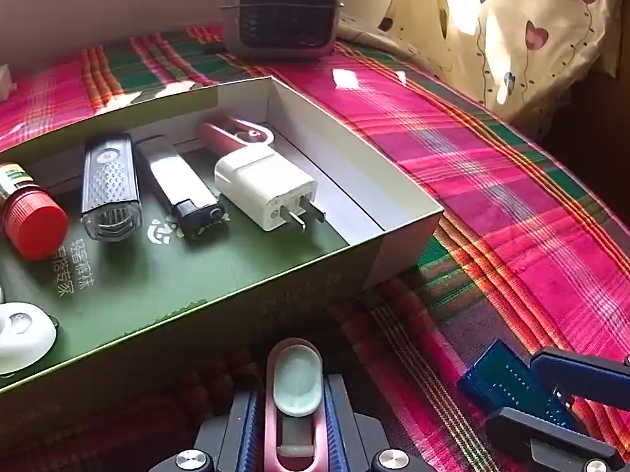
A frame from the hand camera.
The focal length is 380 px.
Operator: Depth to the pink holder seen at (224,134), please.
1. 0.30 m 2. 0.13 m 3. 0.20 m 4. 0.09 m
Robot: 3.
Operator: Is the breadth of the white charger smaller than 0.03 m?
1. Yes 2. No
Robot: 2.
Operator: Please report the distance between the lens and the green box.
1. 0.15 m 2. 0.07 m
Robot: 1.
